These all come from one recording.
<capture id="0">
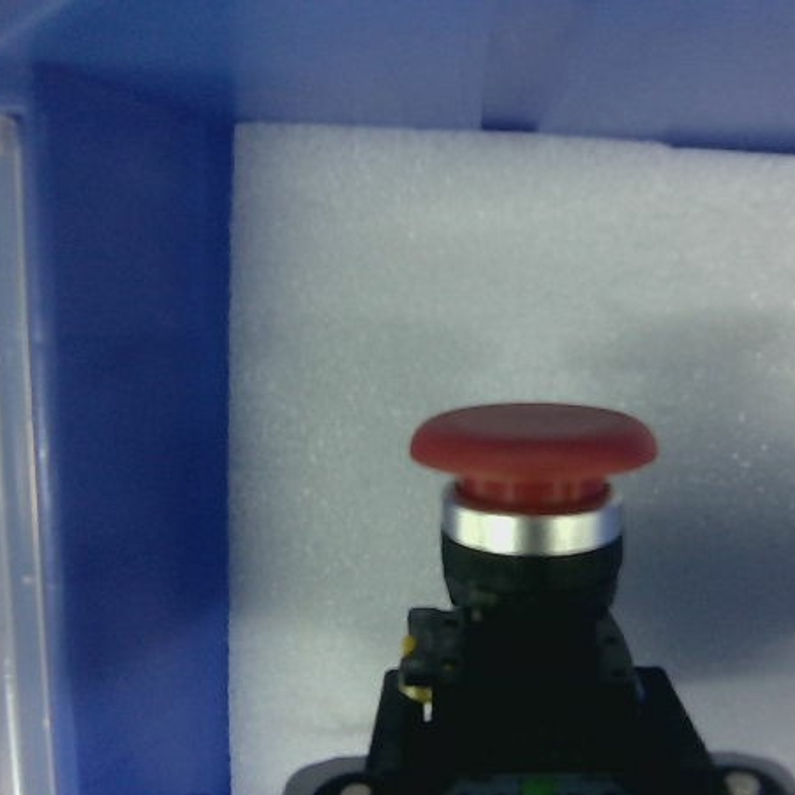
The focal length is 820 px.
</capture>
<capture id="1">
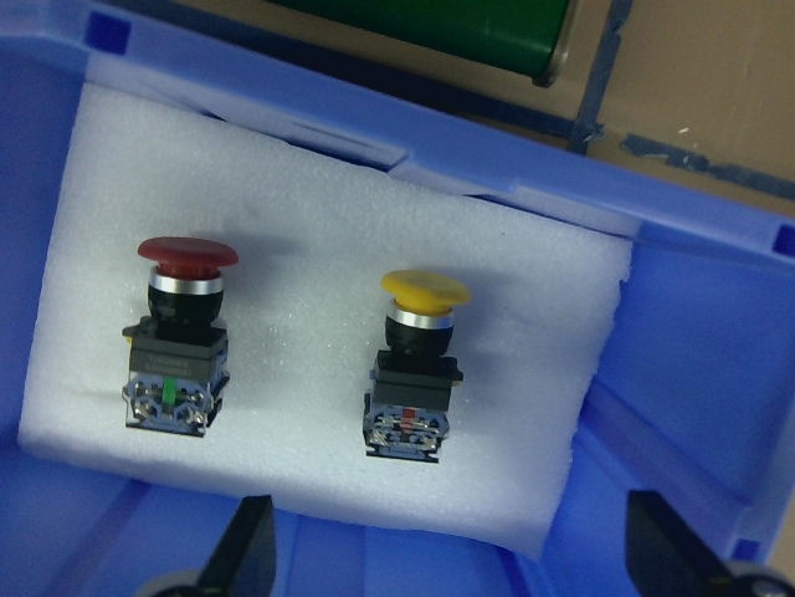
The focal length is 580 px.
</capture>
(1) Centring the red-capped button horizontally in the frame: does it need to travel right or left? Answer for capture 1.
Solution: right
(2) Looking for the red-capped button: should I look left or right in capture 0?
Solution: right
